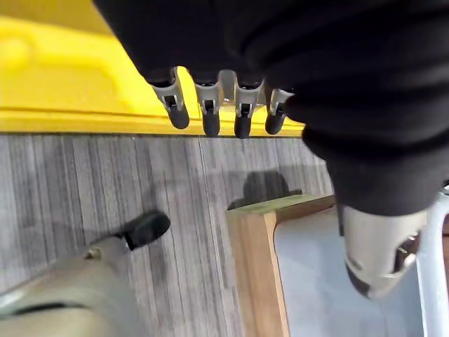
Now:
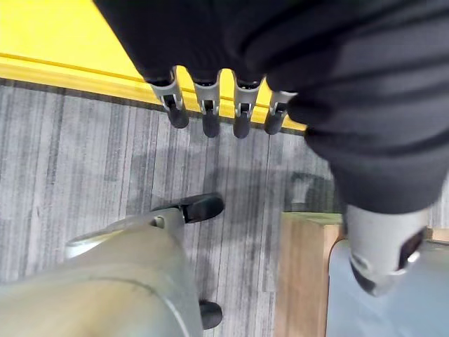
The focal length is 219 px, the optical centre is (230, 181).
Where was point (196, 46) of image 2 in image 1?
on the gripper
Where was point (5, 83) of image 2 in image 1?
out of view
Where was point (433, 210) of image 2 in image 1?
hidden
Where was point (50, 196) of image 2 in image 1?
out of view
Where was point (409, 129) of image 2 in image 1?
on the gripper
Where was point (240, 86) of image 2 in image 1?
on the gripper
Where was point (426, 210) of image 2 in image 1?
on the gripper
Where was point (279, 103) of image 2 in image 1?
on the gripper
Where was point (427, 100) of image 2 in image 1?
on the gripper
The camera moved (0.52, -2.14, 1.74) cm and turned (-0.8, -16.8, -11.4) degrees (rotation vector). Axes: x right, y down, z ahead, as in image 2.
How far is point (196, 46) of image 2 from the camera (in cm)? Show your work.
Same point in image 1: it moves with the camera, so can't triangulate
Depth: about 7.6 cm
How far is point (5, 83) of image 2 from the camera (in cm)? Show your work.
Same point in image 1: out of view, so can't triangulate
Depth: about 50.6 cm
